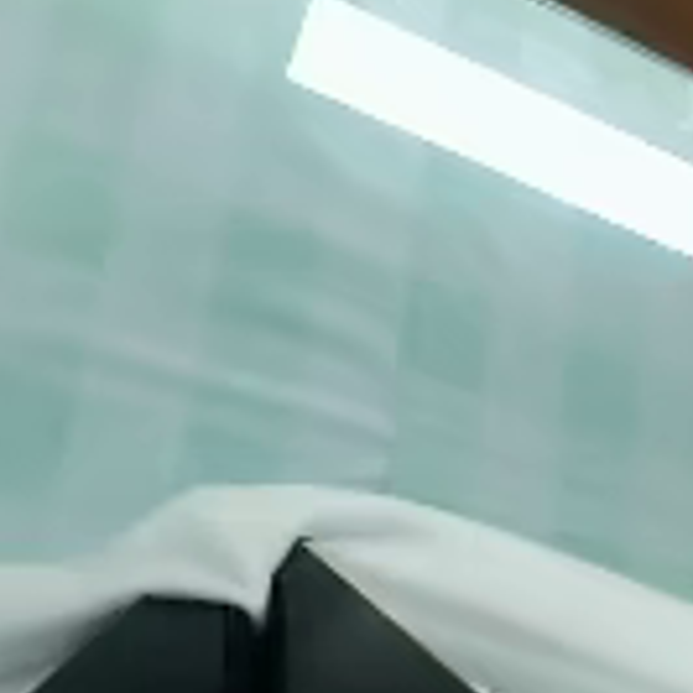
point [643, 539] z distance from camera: 0.494 m
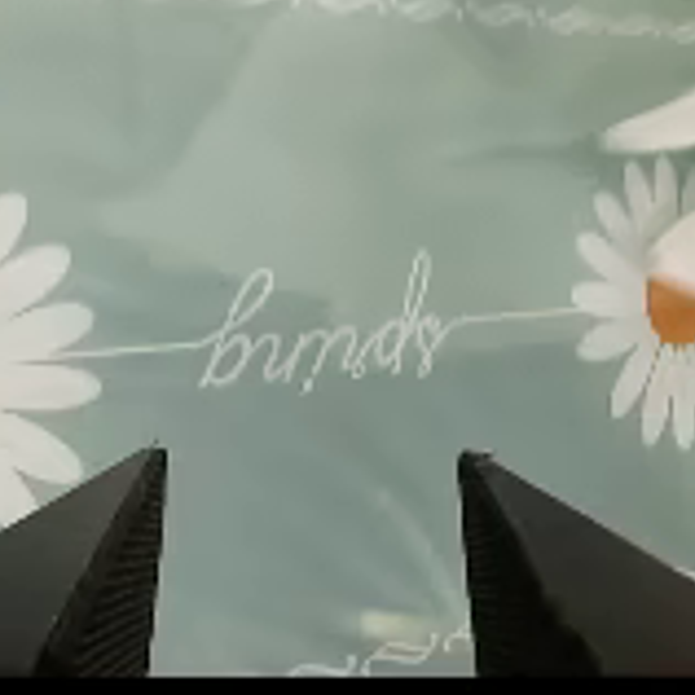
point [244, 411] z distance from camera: 0.339 m
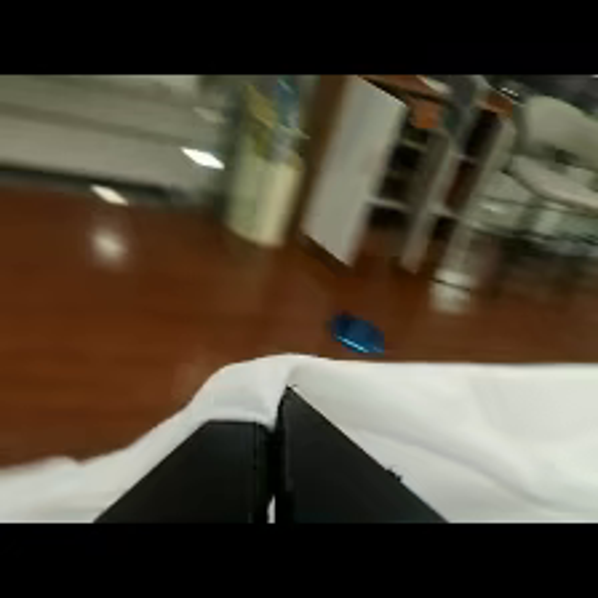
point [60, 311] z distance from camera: 1.056 m
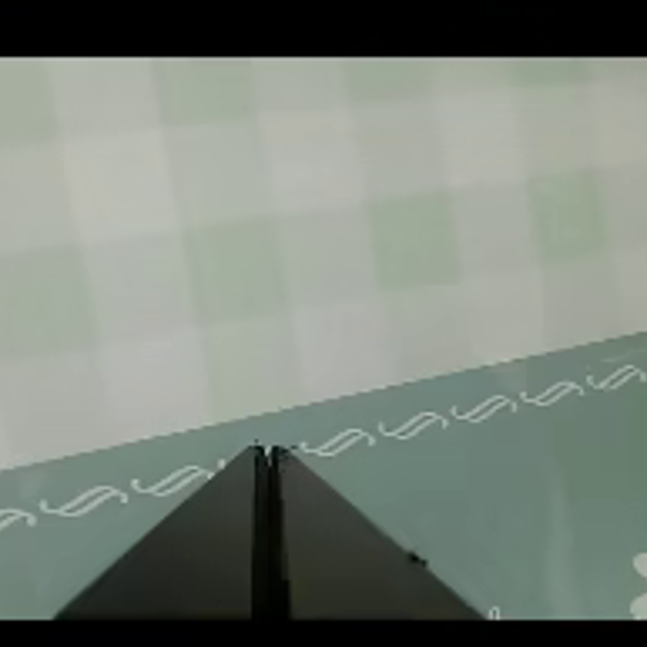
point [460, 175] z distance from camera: 0.350 m
